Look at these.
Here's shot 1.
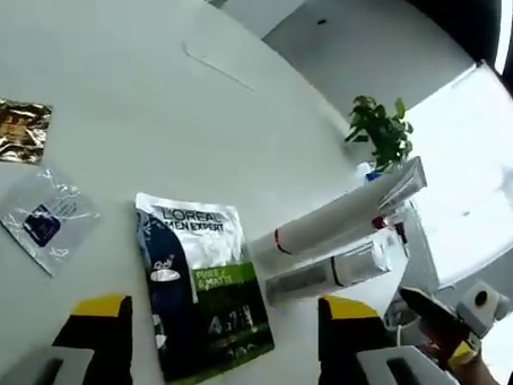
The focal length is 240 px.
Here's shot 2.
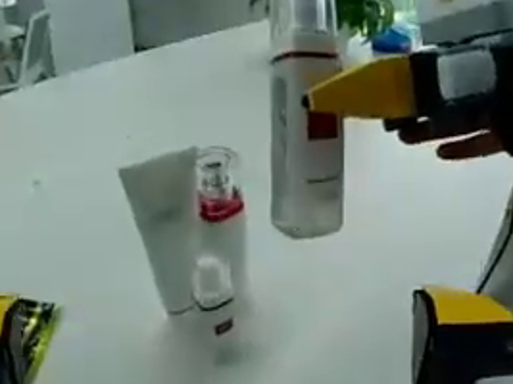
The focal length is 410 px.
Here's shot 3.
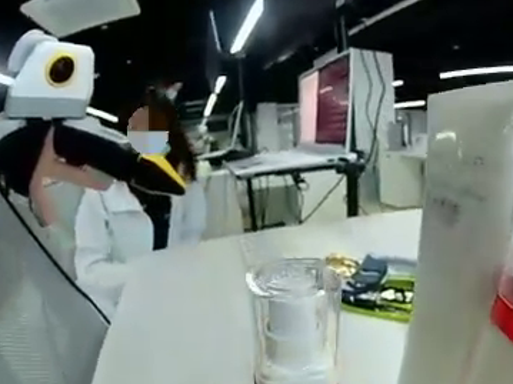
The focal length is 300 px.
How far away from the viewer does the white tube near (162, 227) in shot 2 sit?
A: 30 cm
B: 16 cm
A
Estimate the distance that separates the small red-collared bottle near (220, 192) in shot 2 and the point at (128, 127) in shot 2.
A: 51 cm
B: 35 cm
A
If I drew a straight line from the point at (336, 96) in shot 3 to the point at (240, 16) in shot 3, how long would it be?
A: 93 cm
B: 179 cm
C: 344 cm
C
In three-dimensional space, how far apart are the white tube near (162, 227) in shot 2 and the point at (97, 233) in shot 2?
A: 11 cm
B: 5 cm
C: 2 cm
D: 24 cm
D
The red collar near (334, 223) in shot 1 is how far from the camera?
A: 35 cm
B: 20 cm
B
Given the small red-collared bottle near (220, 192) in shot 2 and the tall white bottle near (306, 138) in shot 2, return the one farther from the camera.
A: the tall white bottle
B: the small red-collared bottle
B
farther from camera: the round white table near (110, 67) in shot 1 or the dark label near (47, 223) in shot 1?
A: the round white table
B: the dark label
A
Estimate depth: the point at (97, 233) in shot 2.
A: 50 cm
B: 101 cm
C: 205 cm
A
